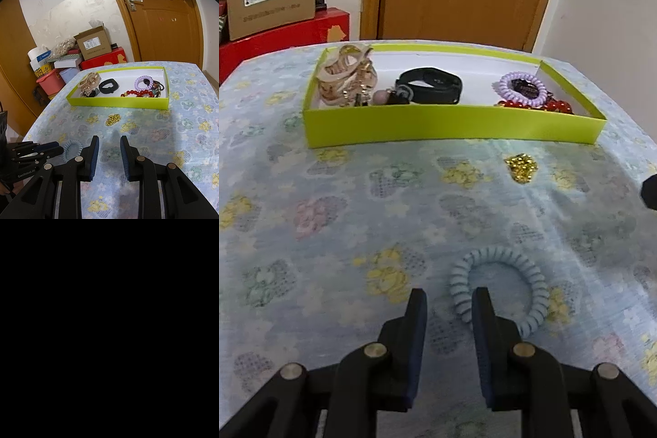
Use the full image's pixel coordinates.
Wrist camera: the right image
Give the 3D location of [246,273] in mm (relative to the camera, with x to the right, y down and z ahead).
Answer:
(-106, 29, 126)

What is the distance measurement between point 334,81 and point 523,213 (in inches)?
7.43

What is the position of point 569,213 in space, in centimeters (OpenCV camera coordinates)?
(9.5, -0.5, 18.7)

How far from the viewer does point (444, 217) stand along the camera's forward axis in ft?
0.552

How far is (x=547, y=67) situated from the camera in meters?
0.311

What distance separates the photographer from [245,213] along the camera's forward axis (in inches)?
5.85

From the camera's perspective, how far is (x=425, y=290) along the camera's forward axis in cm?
13.8

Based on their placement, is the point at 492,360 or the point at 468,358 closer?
the point at 492,360

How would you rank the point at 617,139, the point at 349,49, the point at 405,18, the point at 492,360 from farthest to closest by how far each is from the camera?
the point at 405,18 > the point at 617,139 > the point at 349,49 > the point at 492,360

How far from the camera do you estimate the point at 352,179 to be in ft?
0.586

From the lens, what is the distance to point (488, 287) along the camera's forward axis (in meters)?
0.143

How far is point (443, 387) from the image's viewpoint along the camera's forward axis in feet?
0.355

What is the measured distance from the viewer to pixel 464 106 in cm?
19.5

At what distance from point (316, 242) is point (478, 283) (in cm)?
9.2

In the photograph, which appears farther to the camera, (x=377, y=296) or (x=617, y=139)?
(x=617, y=139)

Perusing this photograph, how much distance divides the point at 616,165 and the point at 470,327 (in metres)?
0.232

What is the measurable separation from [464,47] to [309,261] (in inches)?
11.78
